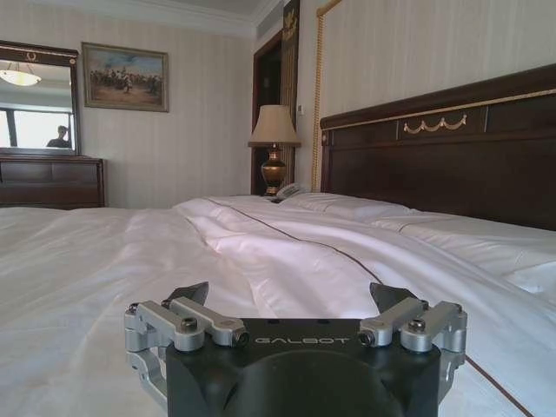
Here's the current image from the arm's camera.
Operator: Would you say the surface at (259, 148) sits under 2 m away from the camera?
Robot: No.
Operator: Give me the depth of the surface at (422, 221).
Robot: 1.14 m.
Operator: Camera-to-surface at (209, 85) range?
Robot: 3.72 m.
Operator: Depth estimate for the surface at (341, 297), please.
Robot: 0.50 m.
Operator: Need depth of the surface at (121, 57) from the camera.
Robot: 3.35 m.
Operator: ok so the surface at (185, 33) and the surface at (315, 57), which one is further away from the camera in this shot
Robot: The surface at (185, 33).
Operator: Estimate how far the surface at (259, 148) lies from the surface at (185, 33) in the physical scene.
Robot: 1.43 m.
